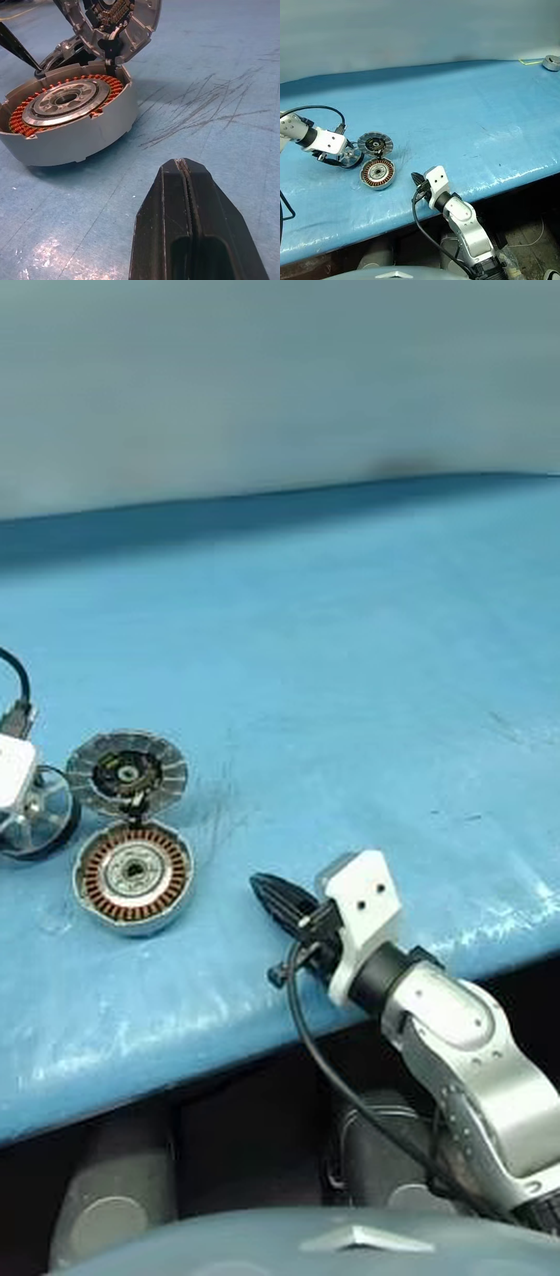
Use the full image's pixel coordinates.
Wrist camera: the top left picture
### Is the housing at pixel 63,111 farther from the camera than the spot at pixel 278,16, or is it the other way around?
The spot at pixel 278,16 lies farther out.

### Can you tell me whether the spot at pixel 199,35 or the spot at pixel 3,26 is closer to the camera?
the spot at pixel 3,26

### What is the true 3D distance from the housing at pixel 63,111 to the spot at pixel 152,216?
Approximately 0.110m.

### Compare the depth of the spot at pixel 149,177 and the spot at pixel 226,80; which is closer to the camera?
The spot at pixel 149,177, by the look of it.

